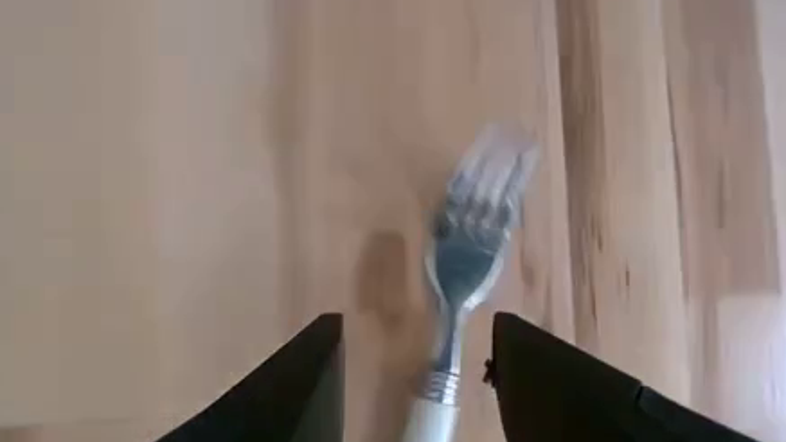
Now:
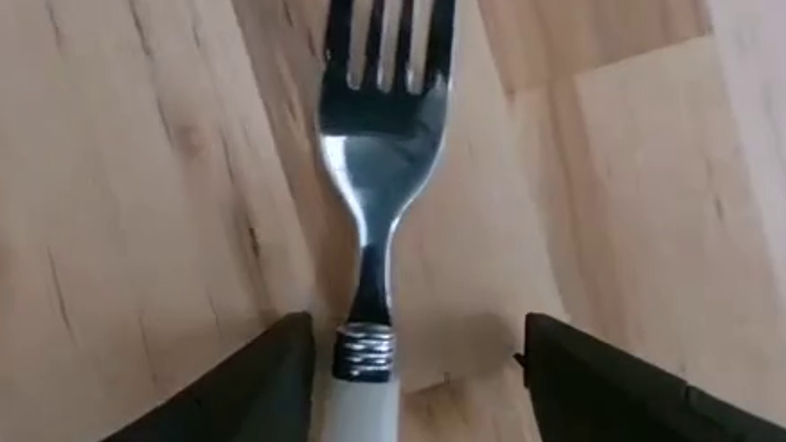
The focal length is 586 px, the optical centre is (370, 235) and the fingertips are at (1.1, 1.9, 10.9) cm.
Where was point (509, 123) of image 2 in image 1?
[684, 319]
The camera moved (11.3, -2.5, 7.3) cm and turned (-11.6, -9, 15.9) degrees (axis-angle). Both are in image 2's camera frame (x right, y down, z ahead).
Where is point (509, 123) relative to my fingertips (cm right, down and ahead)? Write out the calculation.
In image 1: (684, 319)
Lens distortion: small
With the camera's turn undone = (684, 319) rotated by (11.6, 9, -15.9) degrees = (812, 90)
Shift in x = 812 − 509 = 303 px
Pixels from centre = 812 − 370 = 442 px
Depth = (focal length × move right − pixels from centre × move ahead) ÷ shift = (586 × 11.3 − 442 × 7.3) ÷ 303 = (6621.8 − 3226.6) ÷ 303 = 3395.2 ÷ 303 = 11.2 cm
Right of the camera = (x − centre x) × depth ÷ focal length = (509 − 370) × 11.2 ÷ 586 = 2.7 cm
Down from the camera = (y − centre y) × depth ÷ focal length = (123 − 235) × 11.2 ÷ 586 = -2.1 cm
Offset = (right, down, depth) − fingertips = (2.7, -2.1, 11.2) − (1.1, 1.9, 10.9) = (1.6, -4.0, 0.3) cm
Is that point where the fingertips would close? no
